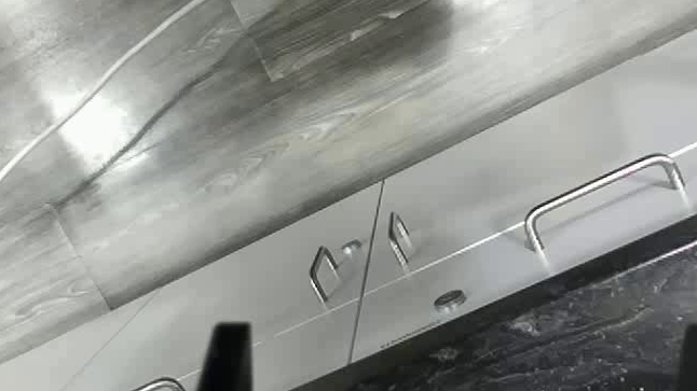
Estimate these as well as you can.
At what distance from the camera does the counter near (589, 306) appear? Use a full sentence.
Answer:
The depth at the counter near (589, 306) is 1.4 feet.
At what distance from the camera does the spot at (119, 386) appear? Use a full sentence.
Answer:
The depth at the spot at (119, 386) is 2.4 feet.
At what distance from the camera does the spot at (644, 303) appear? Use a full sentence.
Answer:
The depth at the spot at (644, 303) is 1.4 feet.
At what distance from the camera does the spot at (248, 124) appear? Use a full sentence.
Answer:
The depth at the spot at (248, 124) is 4.2 feet.
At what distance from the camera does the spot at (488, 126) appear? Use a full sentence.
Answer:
The depth at the spot at (488, 126) is 4.1 feet.
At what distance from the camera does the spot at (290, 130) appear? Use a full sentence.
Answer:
The depth at the spot at (290, 130) is 4.2 feet.
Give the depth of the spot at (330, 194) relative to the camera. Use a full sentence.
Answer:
The spot at (330, 194) has a depth from the camera of 4.2 feet.
